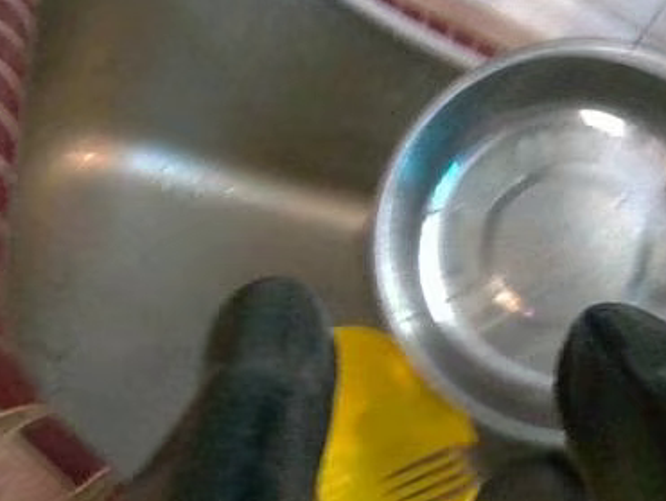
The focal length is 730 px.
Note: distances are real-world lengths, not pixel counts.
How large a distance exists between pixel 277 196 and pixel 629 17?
0.991 feet

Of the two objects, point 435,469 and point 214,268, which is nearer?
point 435,469

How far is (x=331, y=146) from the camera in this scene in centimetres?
46.5

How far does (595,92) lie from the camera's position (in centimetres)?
27.9

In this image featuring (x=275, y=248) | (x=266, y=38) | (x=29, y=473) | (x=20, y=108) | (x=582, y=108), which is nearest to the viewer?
(x=29, y=473)

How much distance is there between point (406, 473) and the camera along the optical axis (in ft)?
0.936

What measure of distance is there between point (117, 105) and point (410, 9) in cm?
17.4

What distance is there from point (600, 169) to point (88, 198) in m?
0.266

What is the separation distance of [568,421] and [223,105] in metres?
0.357

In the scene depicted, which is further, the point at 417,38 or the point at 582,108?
the point at 417,38

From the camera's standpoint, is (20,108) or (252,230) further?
(252,230)

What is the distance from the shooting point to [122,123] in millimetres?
414

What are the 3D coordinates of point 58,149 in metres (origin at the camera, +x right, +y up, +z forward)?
(-0.139, 0.051, 0.386)

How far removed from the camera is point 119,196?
418mm

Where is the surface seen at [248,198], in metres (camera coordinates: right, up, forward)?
(-0.052, 0.032, 0.467)

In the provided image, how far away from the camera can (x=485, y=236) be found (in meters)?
0.289

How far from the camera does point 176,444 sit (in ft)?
0.230

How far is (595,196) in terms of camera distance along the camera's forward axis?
279 millimetres

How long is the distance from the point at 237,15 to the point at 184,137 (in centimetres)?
8.1

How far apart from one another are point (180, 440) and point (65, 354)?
295 millimetres

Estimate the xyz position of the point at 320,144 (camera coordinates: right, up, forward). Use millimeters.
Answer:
(-7, 66, 463)

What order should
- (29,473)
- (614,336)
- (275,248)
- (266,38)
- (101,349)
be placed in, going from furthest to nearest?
(275,248) → (266,38) → (101,349) → (29,473) → (614,336)

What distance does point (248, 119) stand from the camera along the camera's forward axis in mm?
439
